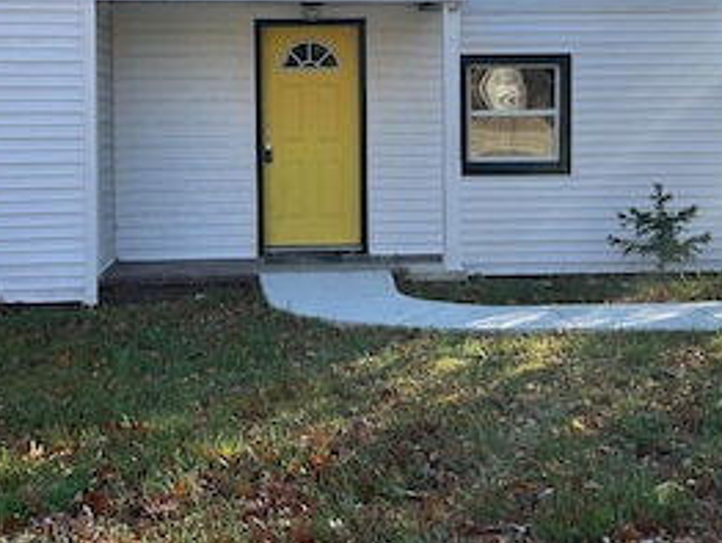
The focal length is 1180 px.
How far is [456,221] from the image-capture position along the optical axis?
10887 mm

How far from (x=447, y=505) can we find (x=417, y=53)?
23.7 ft

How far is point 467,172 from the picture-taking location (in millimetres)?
11415

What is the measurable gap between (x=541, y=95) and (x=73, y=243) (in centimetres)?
472

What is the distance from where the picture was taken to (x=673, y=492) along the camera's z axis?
4.97 m

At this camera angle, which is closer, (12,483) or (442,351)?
(12,483)

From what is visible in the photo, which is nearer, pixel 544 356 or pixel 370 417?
pixel 370 417

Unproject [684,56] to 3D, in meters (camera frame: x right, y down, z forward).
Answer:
(3.18, -2.11, 11.42)

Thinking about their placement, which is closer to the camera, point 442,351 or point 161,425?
point 161,425

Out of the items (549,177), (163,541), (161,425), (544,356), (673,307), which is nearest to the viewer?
(163,541)

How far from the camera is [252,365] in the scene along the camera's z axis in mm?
7404

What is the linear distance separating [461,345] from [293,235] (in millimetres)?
4075

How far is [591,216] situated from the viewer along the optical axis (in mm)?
11578

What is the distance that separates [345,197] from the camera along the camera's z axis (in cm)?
1167

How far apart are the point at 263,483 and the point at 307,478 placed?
204 millimetres

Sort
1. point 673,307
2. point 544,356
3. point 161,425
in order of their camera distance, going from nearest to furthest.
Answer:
point 161,425
point 544,356
point 673,307

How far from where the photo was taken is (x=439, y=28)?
11.2 m

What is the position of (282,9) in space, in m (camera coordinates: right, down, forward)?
(-0.76, -2.54, 11.27)

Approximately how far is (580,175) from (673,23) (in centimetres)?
175

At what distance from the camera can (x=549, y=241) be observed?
11.6 meters

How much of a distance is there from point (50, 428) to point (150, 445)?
0.67 meters

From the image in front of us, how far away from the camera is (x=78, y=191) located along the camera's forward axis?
9883 mm

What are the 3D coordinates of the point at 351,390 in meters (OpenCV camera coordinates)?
(-0.05, 0.66, 6.75)
